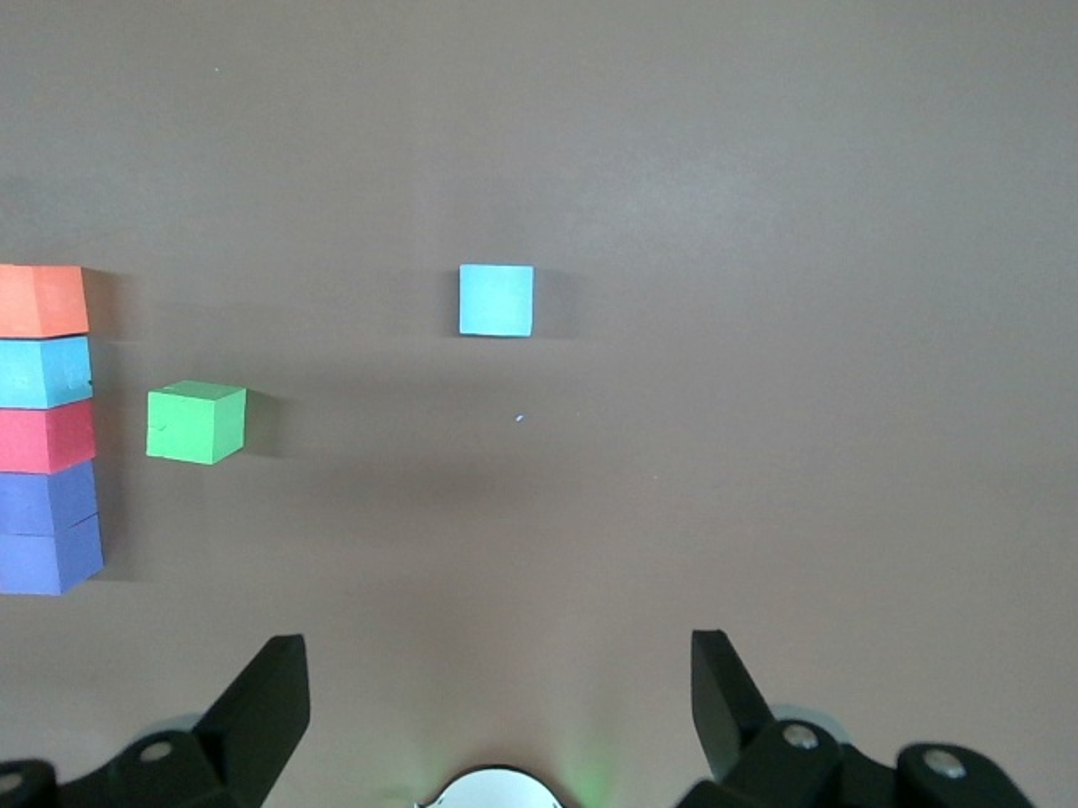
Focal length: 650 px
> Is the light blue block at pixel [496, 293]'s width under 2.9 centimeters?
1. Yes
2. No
2.
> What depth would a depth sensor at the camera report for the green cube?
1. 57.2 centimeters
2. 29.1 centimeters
1.
